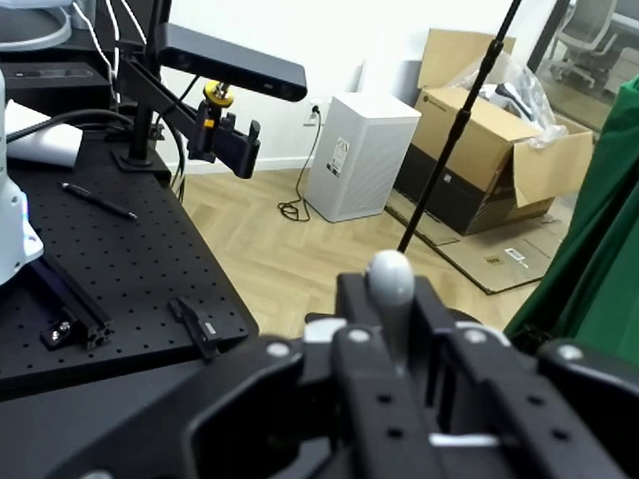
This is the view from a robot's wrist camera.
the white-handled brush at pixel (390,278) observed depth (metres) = 0.15
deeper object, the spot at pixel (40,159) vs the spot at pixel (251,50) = spot at pixel (40,159)
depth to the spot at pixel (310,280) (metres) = 2.10
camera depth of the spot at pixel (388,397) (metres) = 0.10
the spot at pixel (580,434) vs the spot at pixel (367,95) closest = spot at pixel (580,434)
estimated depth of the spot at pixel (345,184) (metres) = 2.39
